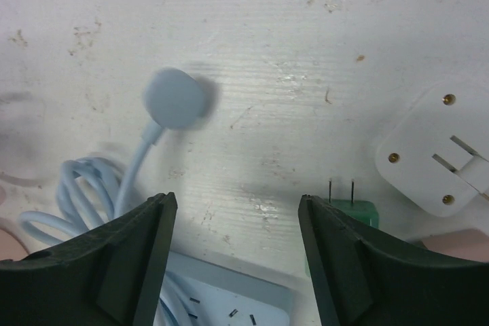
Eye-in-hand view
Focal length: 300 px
From the fingertips, how far forward (along the gripper axis) is the white rounded plastic cube socket?
2.3 centimeters from the fingertips.
what's the side-to-side gap from the fingers to the white rounded plastic cube socket
It comes to 11.6 centimeters right.
